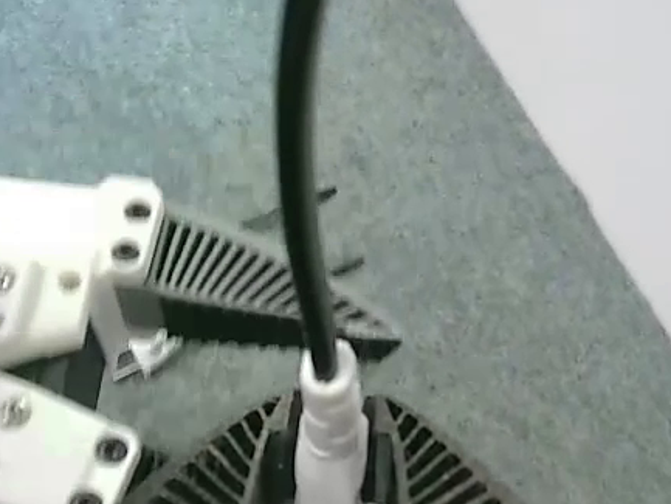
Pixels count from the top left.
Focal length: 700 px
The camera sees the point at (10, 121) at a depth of 46.0 centimeters.
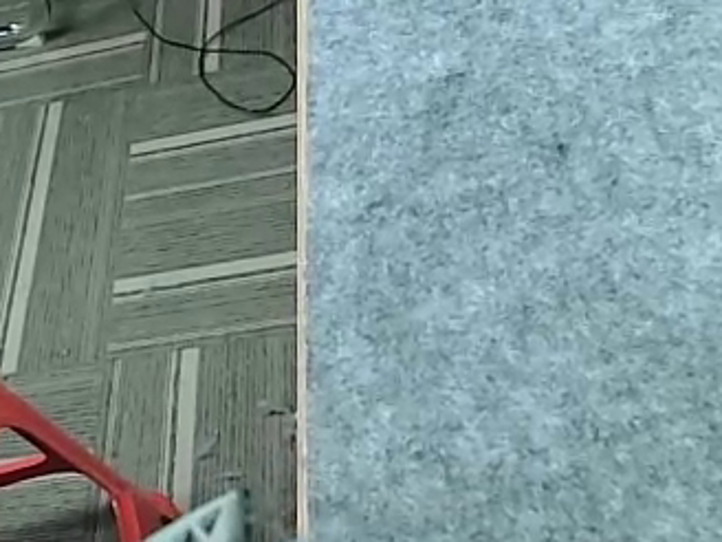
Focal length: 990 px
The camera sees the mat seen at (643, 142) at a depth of 28.9 centimeters.
